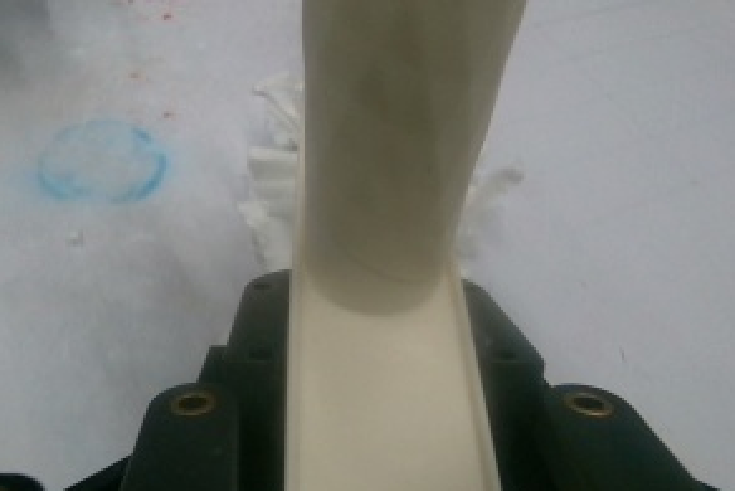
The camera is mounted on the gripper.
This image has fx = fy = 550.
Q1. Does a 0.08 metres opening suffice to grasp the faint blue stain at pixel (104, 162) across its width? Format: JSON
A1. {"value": true}

